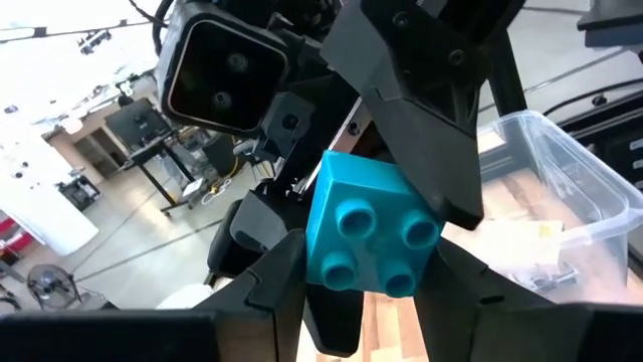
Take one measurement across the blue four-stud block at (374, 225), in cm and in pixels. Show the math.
Physical size ≈ 3.5 cm
Edge pixels: (361, 289), (388, 164)
Size in the image = √((388 − 361)² + (289 − 164)²) = 128 px
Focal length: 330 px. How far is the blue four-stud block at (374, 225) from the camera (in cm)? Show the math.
Distance from the camera = focal length × physical size ÷ size in the image = 330 × 3.5 ÷ 128 = 9.0 cm
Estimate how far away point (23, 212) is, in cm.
441.7
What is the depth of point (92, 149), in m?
5.050
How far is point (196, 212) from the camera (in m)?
4.378
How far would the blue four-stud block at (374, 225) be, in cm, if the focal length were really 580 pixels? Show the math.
Distance from the camera = focal length × physical size ÷ size in the image = 580 × 3.5 ÷ 128 = 15.9 cm
